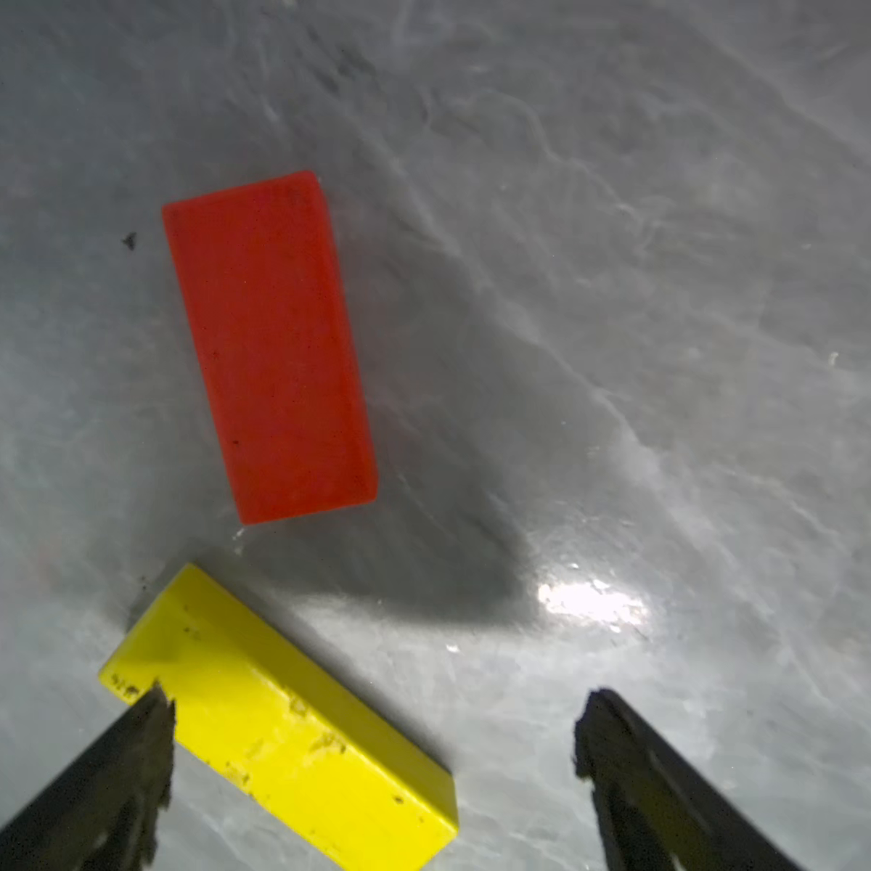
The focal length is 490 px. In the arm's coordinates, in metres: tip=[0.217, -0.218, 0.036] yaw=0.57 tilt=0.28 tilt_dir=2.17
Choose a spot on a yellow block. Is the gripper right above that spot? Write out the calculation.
Yellow block: at (272, 721)
Going straight down, the gripper lands at: (388, 633)
Offset right in the picture ≈ -0.026 m
Offset up in the picture ≈ -0.012 m
Picture right, in the arm's axes = (cos(yaw), sin(yaw)) = (cos(0.57), sin(0.57)) = (0.842, 0.540)
Picture up, in the arm's axes = (-sin(yaw), cos(yaw)) = (-0.540, 0.842)
Move = offset right × picture right + offset up × picture up = -0.026 × (0.842, 0.540) + (-0.012) × (-0.540, 0.842) = (-0.015, -0.024) m
Goal = tip + move = (0.217, -0.218) + (-0.015, -0.024) = (0.202, -0.242) m
Distance to move = √((-0.015)² + (-0.024)²) = 0.028 m
Lined up (within 0.02 m)? 0.028 ≥ 0.02, so no
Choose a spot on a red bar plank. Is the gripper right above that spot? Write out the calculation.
Red bar plank: at (247, 237)
Going straight down, the gripper lands at: (388, 633)
Offset right in the picture ≈ -0.025 m
Offset up in the picture ≈ 0.085 m
Picture right, in the arm's axes = (cos(yaw), sin(yaw)) = (cos(0.57), sin(0.57)) = (0.842, 0.540)
Picture up, in the arm's axes = (-sin(yaw), cos(yaw)) = (-0.540, 0.842)
Move = offset right × picture right + offset up × picture up = -0.025 × (0.842, 0.540) + 0.085 × (-0.540, 0.842) = (-0.067, 0.058) m
Goal = tip + move = (0.217, -0.218) + (-0.067, 0.058) = (0.150, -0.160) m
Distance to move = √((-0.067)² + 0.058²) = 0.089 m
Lined up (within 0.02 m)? 0.089 ≥ 0.02, so no
